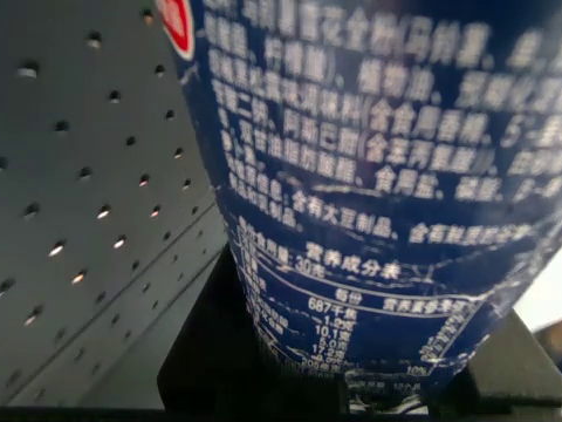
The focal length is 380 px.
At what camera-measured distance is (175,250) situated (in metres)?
0.25

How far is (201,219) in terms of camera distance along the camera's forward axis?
0.26 m

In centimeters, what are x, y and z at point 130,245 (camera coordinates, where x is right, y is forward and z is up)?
(-8.2, 21.4, -1.9)

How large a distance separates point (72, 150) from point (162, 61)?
5.4 cm

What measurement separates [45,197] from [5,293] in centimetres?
4.4

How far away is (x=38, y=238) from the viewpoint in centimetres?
16.3

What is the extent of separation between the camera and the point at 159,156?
20.1cm

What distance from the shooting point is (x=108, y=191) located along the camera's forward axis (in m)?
0.18

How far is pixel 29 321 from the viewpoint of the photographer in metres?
0.18

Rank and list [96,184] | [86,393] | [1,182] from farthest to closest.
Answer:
[86,393], [96,184], [1,182]

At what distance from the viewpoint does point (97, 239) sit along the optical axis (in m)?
0.19

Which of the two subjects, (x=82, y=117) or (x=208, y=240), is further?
(x=208, y=240)

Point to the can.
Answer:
[403,201]

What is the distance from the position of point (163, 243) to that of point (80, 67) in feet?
0.39

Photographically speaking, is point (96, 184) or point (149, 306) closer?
point (96, 184)

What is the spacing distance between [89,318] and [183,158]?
10.0 centimetres

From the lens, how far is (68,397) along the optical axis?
0.23 m

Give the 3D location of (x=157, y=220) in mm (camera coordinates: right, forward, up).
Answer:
(-70, 225, -6)
